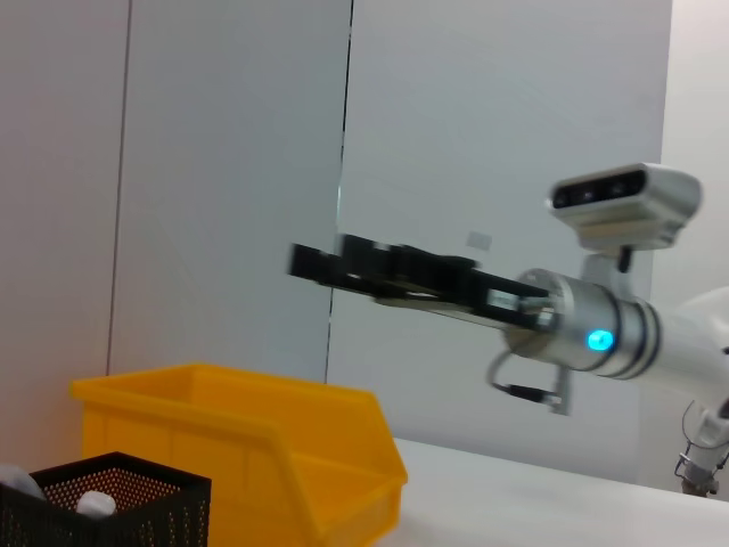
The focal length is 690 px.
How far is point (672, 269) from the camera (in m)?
2.290
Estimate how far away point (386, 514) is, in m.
0.518
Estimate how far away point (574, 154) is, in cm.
84.5
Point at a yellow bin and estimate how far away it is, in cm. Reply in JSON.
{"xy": [304, 498], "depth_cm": 42.8}
